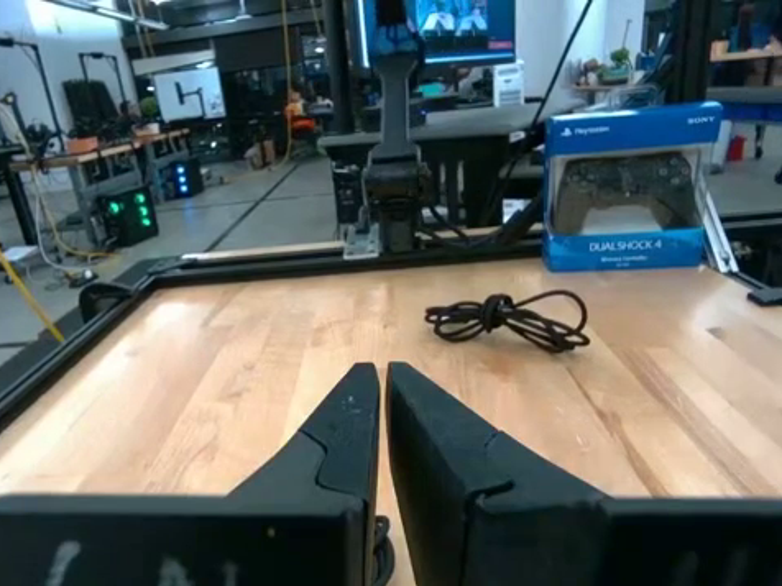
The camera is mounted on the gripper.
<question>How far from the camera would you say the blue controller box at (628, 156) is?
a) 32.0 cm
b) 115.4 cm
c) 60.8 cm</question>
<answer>c) 60.8 cm</answer>
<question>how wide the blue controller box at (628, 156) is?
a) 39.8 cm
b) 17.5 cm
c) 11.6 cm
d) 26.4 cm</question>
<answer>b) 17.5 cm</answer>
